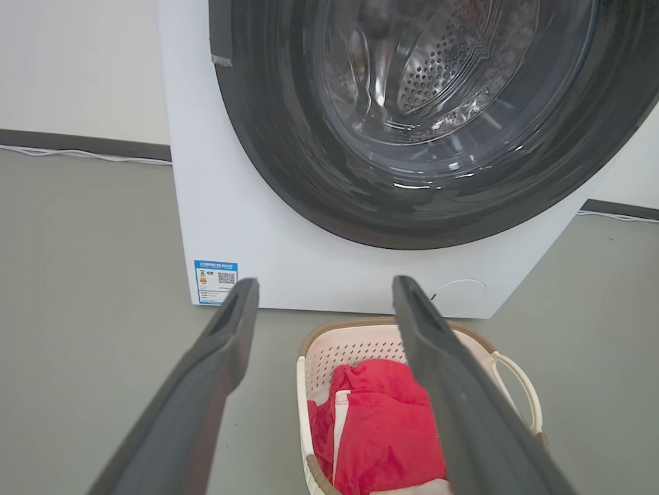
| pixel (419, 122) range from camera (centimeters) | 41.9 |
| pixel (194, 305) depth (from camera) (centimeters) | 60.9 |
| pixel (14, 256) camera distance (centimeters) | 61.6 |
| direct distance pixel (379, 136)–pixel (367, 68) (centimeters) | 8.1 |
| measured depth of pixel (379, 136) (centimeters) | 42.0 |
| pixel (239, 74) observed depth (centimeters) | 32.9 |
